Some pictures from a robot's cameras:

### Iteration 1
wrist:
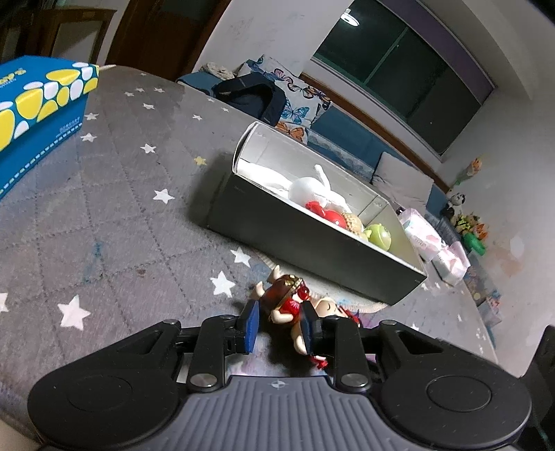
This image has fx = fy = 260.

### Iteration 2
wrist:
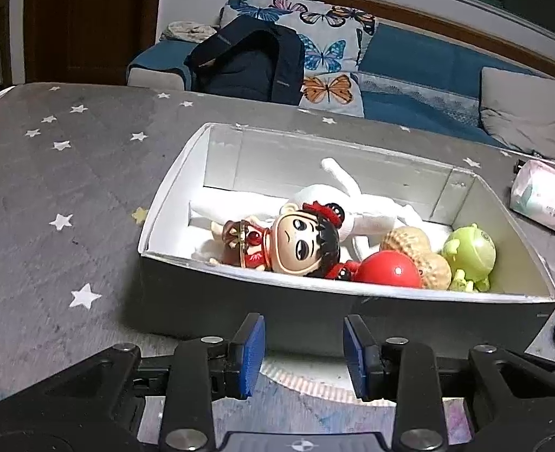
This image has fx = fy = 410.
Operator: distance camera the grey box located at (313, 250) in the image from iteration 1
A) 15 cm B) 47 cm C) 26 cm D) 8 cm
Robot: C
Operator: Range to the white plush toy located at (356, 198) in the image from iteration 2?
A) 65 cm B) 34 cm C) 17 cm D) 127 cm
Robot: B
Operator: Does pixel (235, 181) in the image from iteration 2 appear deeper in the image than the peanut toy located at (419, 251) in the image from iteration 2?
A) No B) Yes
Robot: B
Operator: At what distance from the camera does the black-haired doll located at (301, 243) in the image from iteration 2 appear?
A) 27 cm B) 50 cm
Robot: A
